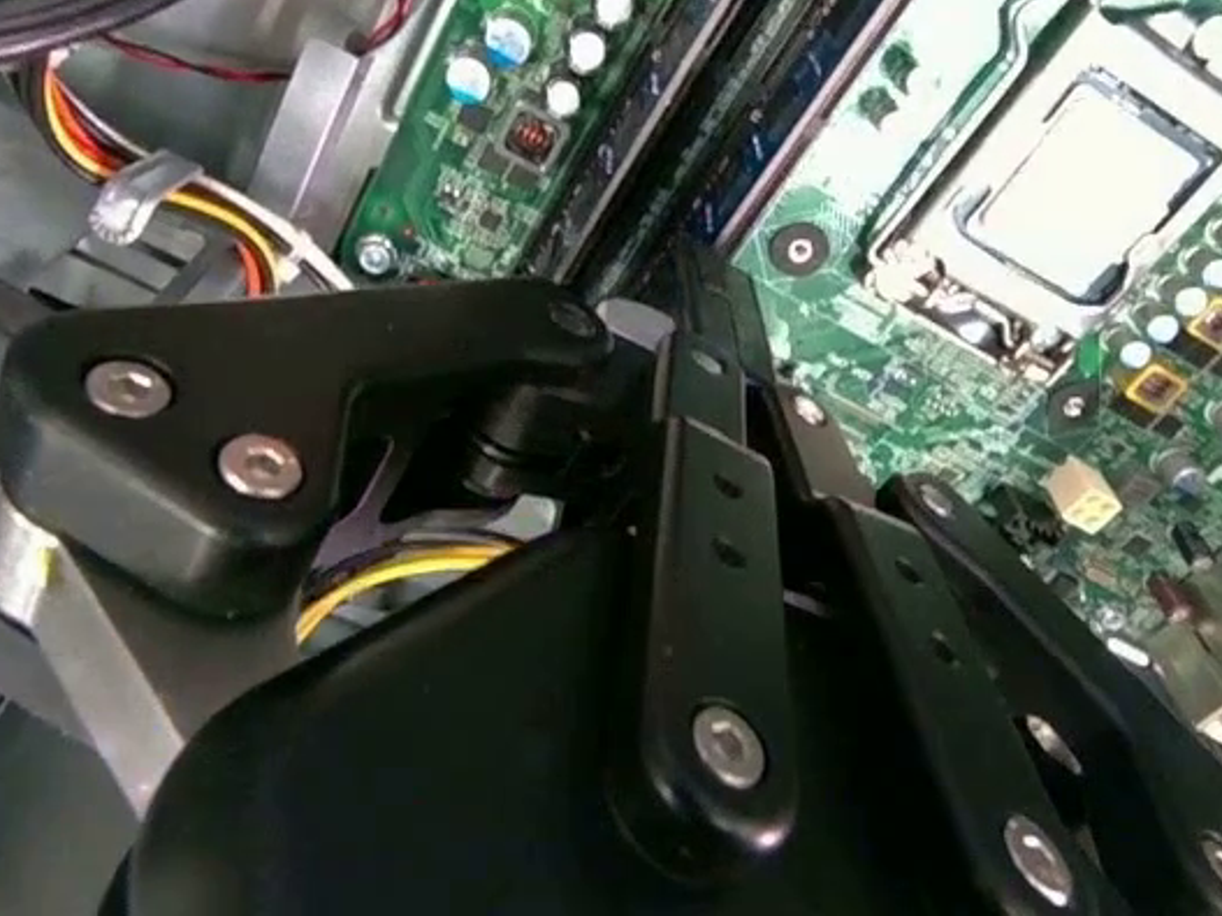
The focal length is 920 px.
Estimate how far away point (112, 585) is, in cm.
7.0
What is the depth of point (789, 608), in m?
0.094
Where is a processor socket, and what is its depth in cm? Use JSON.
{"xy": [1077, 186], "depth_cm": 17.3}
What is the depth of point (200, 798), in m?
0.053
